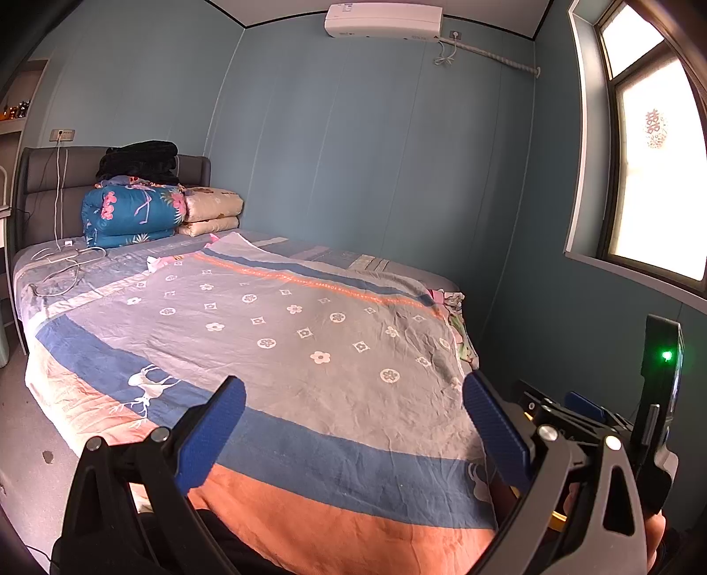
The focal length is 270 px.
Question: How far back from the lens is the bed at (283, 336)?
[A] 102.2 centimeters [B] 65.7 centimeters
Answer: B

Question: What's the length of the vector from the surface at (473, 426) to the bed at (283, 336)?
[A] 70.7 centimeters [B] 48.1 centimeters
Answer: B

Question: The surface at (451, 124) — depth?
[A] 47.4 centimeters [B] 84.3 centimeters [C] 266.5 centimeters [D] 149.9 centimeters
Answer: D

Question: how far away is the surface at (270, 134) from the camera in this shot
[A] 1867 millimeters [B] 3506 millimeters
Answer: A

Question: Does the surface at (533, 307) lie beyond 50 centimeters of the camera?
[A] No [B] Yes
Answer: B

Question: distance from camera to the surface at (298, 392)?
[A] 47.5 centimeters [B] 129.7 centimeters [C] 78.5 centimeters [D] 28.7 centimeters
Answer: A

